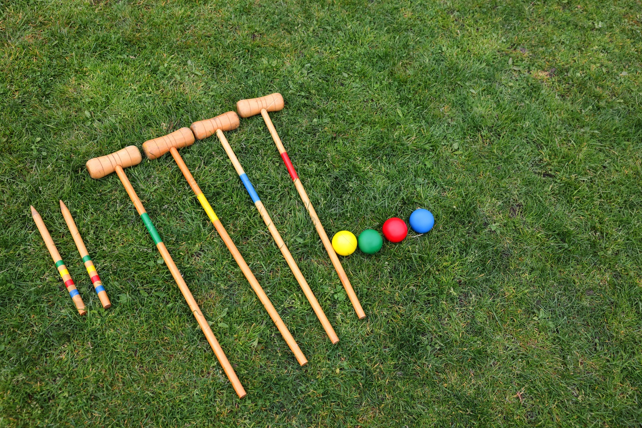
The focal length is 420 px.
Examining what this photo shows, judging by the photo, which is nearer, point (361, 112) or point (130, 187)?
point (130, 187)

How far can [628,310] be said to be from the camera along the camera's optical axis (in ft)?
10.3

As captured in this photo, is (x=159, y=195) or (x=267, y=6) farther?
(x=267, y=6)

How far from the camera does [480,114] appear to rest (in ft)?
12.4

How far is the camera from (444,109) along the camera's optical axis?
149 inches

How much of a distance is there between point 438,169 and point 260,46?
1.96 m

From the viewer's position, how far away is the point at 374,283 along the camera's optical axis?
3055 mm

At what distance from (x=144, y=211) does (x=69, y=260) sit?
59cm

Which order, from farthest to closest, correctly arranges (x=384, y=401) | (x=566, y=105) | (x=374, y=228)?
(x=566, y=105)
(x=374, y=228)
(x=384, y=401)

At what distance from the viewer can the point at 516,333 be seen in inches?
119

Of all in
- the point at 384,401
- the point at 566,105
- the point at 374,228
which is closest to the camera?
the point at 384,401

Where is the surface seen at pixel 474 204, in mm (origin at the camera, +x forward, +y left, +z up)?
(3404, -1256, 79)

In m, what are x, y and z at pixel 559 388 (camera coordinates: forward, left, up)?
(2.87, -1.64, -1.20)

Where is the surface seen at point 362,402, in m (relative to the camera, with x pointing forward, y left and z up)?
(2.73, -0.27, -1.23)

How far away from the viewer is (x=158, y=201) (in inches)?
123

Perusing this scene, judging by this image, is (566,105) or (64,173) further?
(566,105)

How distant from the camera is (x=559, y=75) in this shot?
412 cm

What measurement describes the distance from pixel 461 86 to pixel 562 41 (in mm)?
1336

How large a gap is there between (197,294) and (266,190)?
0.93 meters

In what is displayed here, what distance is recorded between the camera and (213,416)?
8.50 ft

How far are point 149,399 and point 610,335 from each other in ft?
10.6

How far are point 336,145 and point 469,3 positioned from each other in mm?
2294

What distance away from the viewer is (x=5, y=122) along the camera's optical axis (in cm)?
319
